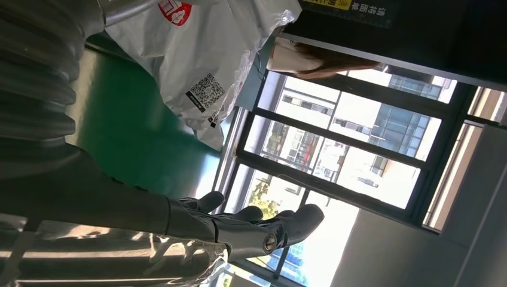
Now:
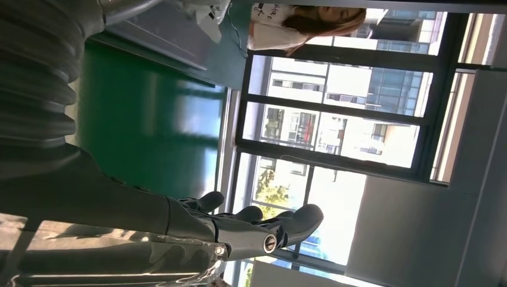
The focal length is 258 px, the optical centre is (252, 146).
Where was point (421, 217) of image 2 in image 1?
[407, 261]
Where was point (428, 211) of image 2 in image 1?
[416, 255]
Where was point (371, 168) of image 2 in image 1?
[365, 201]
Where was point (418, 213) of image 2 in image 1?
[405, 255]
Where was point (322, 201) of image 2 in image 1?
hidden
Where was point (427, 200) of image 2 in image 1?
[416, 244]
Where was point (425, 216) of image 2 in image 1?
[412, 260]
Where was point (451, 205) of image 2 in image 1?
[440, 254]
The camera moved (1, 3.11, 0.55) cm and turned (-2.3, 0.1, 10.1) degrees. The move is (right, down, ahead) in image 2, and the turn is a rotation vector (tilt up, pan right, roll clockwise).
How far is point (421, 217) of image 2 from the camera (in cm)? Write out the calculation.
Same point in image 1: (407, 261)
Lens distortion: small
Corrected for the turn = (407, 261) rotated by (2.3, -0.1, -10.1) degrees = (421, 220)
Disparity in y = 220 − 217 = 3 px, too small to triangulate
Estimated depth ≈ 239.5 cm
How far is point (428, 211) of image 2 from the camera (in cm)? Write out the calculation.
Same point in image 1: (416, 255)
Lens distortion: small
Corrected for the turn = (416, 255) rotated by (2.3, -0.1, -10.1) degrees = (429, 213)
Disparity in y = 213 − 211 = 2 px, too small to triangulate
Estimated depth ≈ 237.2 cm
